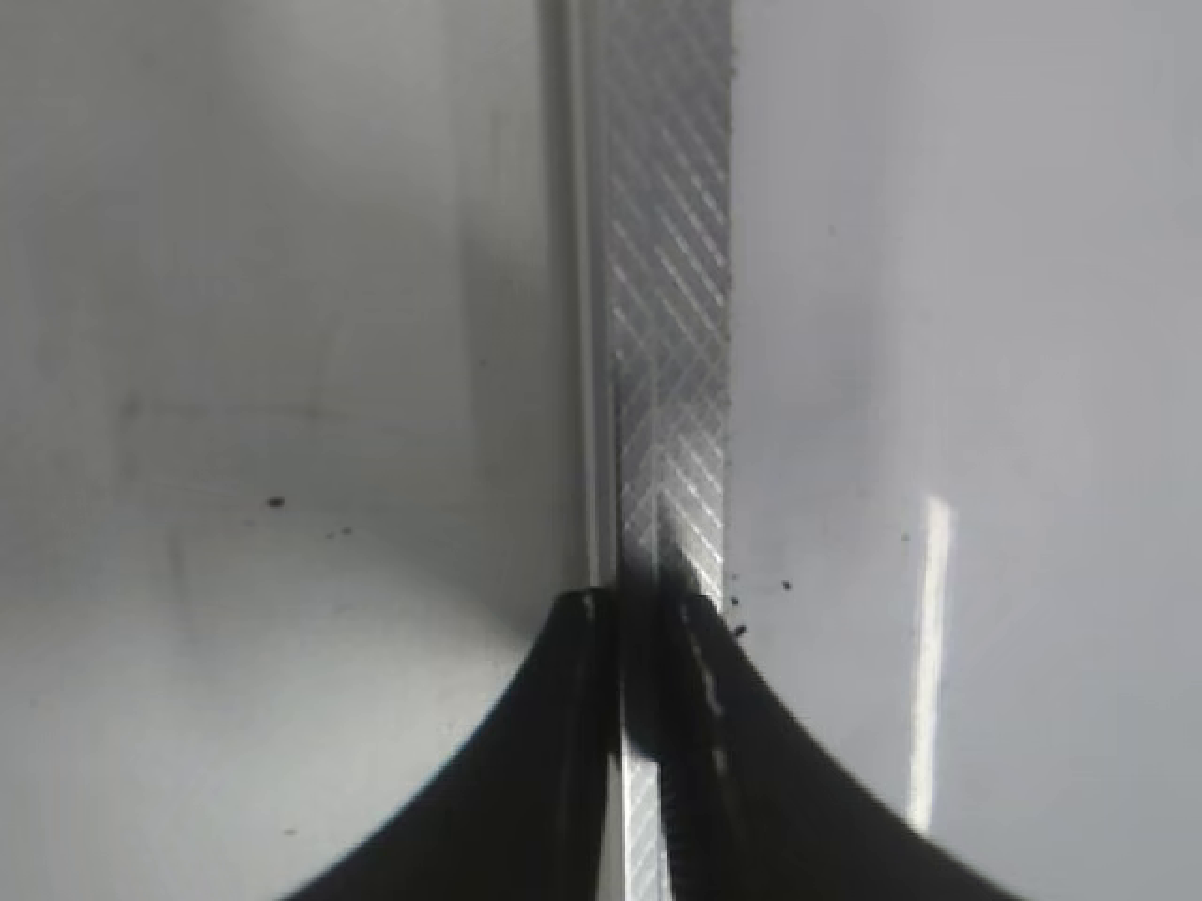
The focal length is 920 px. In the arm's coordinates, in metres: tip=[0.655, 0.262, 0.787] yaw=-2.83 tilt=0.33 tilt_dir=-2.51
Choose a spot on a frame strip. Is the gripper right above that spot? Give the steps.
Frame strip: at (667, 284)
Going straight down, the gripper lands at: (610, 673)
Gap right in the picture: about 0.003 m
Gap up in the picture: about 0.053 m
Picture right, in the arm's axes = (cos(yaw), sin(yaw)) = (cos(-2.83), sin(-2.83)) = (-0.952, -0.307)
Picture up, in the arm's axes = (-sin(yaw), cos(yaw)) = (0.307, -0.952)
Move = gap right * picture right + gap up * picture up = 0.003 * (-0.952, -0.307) + 0.053 * (0.307, -0.952) = (0.013, -0.051) m
Target = tip + move = (0.655, 0.262) + (0.013, -0.051) = (0.668, 0.211) m
Distance to move = sqrt(0.013^2 + (-0.051)^2) = 0.053 m
Lined up (within 0.02 m)? 0.053 >= 0.02, so no
